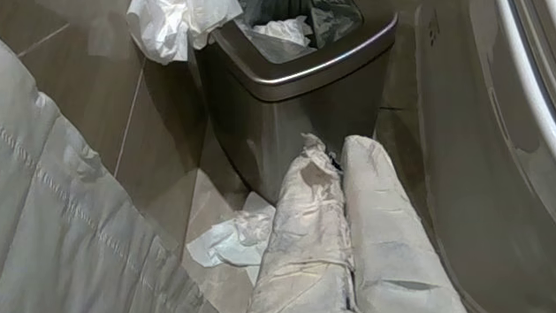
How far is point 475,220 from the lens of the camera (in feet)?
2.123

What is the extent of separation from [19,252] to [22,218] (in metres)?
0.012

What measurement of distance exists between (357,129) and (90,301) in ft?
1.628

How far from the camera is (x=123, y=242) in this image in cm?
26.9

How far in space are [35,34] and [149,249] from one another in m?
0.175

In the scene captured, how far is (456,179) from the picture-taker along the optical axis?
0.706 meters

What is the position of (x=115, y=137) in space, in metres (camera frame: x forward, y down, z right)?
(0.528, -0.016, -0.148)

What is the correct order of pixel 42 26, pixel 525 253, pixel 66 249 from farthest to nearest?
pixel 525 253, pixel 42 26, pixel 66 249

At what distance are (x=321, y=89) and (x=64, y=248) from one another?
0.396m

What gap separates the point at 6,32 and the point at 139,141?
257mm

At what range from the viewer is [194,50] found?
2.054ft

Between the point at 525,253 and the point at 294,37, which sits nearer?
the point at 525,253

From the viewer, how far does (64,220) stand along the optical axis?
0.220m

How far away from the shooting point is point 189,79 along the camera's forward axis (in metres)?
0.762

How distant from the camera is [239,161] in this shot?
0.759m

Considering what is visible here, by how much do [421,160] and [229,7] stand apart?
1.368ft

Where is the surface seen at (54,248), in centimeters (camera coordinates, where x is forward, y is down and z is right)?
(21.4, 3.5, -8.4)

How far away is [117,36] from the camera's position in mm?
514

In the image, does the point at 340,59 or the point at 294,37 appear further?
the point at 294,37

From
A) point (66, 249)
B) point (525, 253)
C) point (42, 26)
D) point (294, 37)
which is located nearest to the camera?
point (66, 249)

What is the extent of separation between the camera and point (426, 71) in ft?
2.861

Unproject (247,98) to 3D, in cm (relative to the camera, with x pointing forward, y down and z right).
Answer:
(59.0, -5.7, -3.1)
